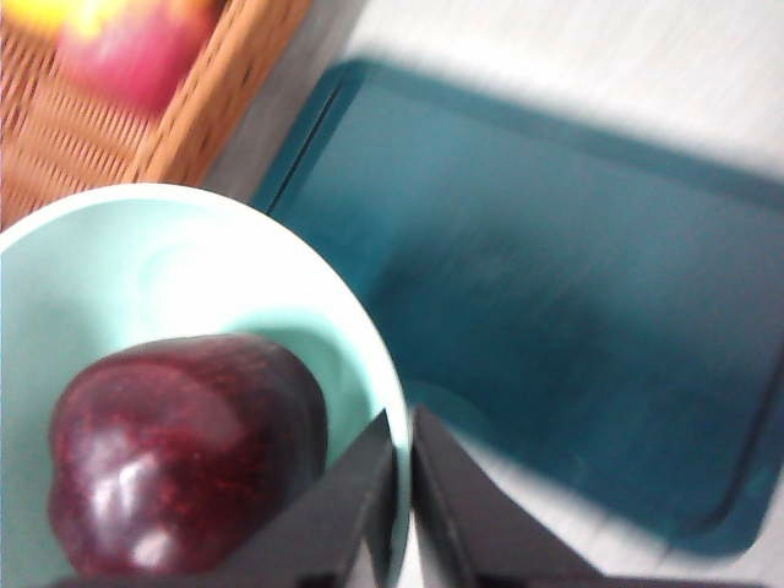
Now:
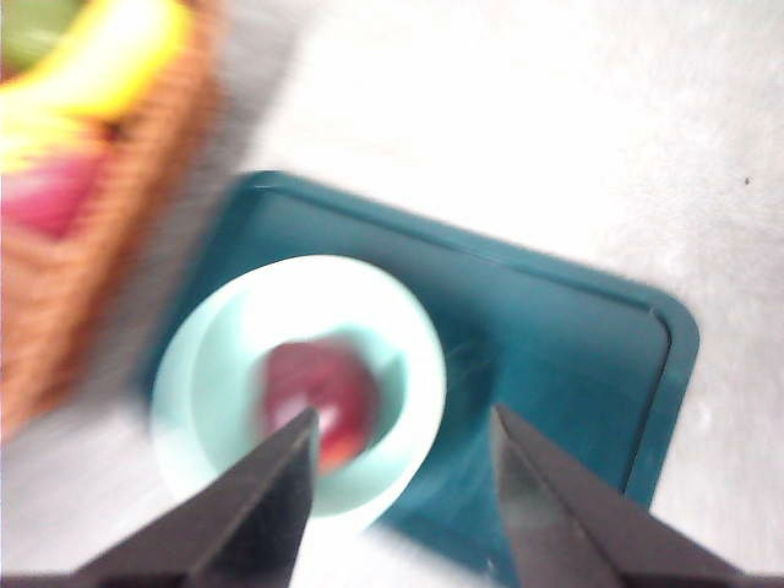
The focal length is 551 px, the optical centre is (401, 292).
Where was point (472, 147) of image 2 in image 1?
[594, 32]
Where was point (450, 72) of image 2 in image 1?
out of view
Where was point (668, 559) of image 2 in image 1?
on the gripper
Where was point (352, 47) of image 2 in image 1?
out of view
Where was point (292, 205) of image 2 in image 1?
[388, 95]
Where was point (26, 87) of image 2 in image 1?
out of view
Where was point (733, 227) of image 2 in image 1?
out of view
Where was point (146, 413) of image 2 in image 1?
hidden
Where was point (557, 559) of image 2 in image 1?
on the gripper
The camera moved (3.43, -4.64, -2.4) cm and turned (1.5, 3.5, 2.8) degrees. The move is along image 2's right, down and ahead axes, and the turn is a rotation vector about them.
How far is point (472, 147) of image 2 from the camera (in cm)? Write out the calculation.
Match in image 1: (594, 32)
Lens distortion: small
With the camera's turn undone = (594, 32) rotated by (-1.5, -3.5, -2.8) degrees = (543, 46)
Parallax in y = 46 - 147 = -101 px
Pixels from centre = 46 - 292 = -246 px
Depth = (focal length × move down - pixels from centre × move ahead) / parallax = (551 × (-4.64) - (-246) × (-2.4)) / (-101) = (-2556.64 - 590.4) / (-101) = -3147.04 / (-101) = 31.2 cm
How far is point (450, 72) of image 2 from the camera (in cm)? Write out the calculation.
Match in image 1: out of view, so can't triangulate
Depth by eye ≈ 33.0 cm
